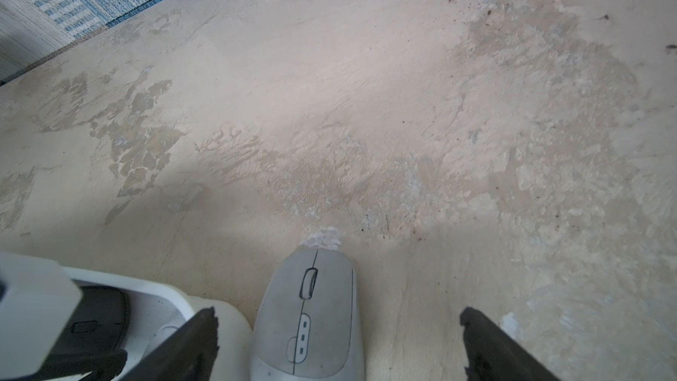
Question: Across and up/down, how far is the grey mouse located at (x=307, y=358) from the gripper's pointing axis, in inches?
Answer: left 0.7 inches and down 2.1 inches

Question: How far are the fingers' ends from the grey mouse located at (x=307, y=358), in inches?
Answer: about 2.3 inches

